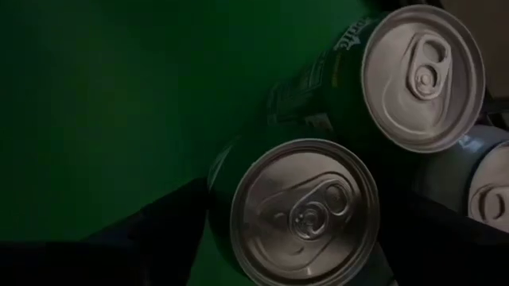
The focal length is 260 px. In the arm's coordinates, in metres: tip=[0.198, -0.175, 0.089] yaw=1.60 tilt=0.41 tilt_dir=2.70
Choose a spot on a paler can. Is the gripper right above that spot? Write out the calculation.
Paler can: at (492, 195)
Spot straight below the gripper: (281, 188)
Error right in the image ~ 0.078 m
Error up in the image ~ -0.001 m
Image right, in the arm's axes = (cos(yaw), sin(yaw)) = (cos(1.60), sin(1.60)) = (-0.029, 1.000)
Image up, in the arm's axes = (-sin(yaw), cos(yaw)) = (-1.000, -0.029)
Move = error right * image right + error up * image up = 0.078 * (-0.029, 1.000) + (-0.001) * (-1.000, -0.029) = (-0.001, 0.078) m
New position = tip + move = (0.198, -0.175) + (-0.001, 0.078) = (0.197, -0.097) m
Length of the move = sqrt((-0.001)**2 + 0.078**2) = 0.078 m
Lined up (within 0.02 m)? 0.078 >= 0.02, so no
